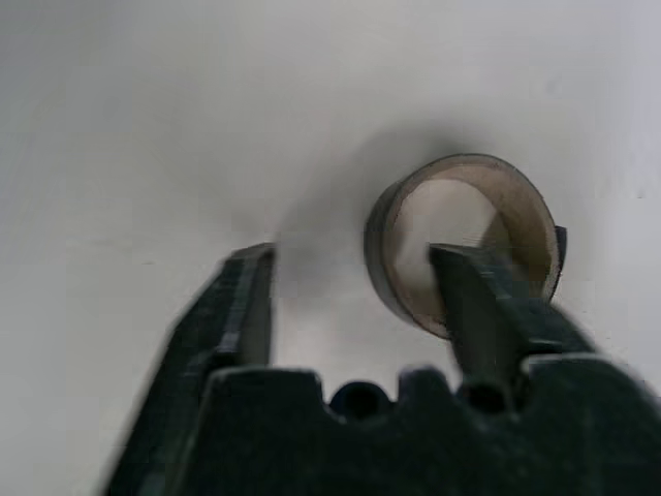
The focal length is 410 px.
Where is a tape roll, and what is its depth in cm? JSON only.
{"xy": [471, 200], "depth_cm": 13.2}
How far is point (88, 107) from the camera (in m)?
0.106
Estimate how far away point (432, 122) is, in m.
0.122
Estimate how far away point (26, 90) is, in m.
0.103
